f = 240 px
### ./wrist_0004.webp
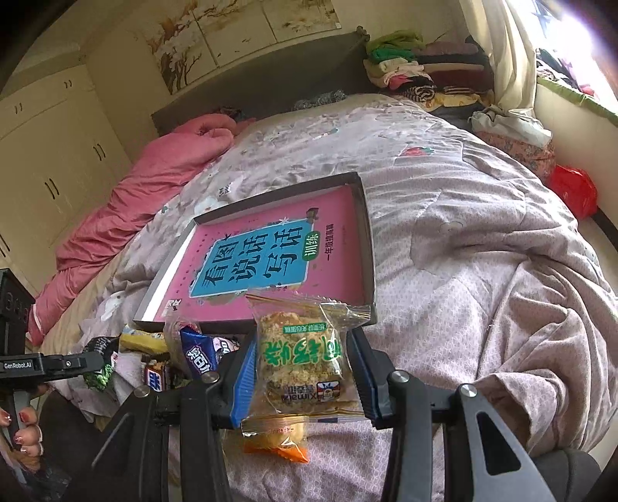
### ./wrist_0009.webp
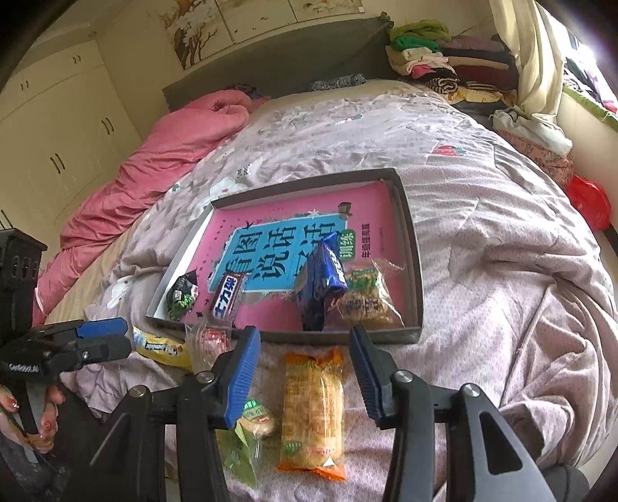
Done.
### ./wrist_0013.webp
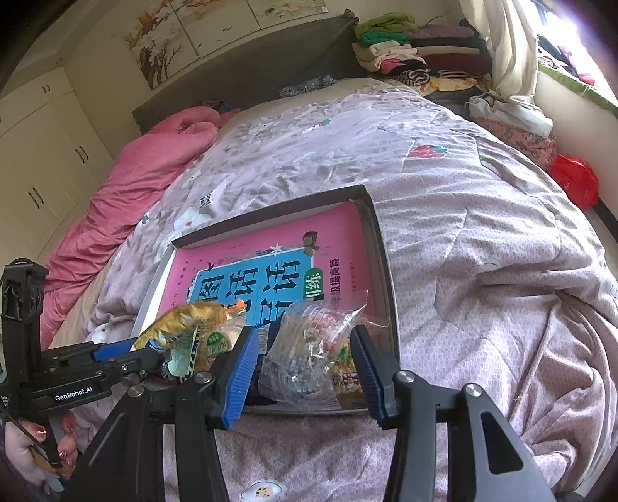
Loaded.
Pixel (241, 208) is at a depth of 39.0 cm.
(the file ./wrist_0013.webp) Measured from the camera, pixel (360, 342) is 10.0 cm away.
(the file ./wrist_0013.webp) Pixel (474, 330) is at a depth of 15.8 cm.
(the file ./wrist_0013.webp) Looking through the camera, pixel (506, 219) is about 17.5 cm away.
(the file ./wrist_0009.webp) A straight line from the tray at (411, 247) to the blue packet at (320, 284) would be 10.2 cm long.
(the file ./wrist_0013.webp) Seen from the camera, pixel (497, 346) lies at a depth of 13.4 cm.
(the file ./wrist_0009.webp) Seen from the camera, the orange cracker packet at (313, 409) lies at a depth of 14.7 cm.
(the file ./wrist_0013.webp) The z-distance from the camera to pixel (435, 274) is 18.1 cm.
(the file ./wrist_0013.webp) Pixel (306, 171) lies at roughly 40.6 cm from the camera.
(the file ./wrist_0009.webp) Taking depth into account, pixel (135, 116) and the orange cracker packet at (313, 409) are 325.7 cm apart.
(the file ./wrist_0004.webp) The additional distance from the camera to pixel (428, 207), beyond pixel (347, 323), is 12.0 cm.
